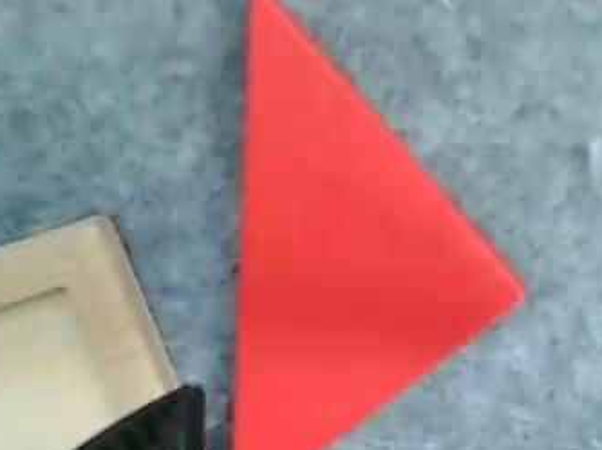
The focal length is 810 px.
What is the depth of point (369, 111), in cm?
13.6
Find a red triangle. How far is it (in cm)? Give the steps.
Location: (369, 277)
Edges: (242, 247), (499, 257)
Span in the image = sqrt((499 - 242)^2 + (257 - 247)^2) = 257 px
True span ≈ 4.4 cm
Distance from the camera = focal length * true span / span in the image = 810 * 4.4 / 257 = 13.9 cm
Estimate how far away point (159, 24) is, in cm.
13.9
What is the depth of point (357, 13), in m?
0.135
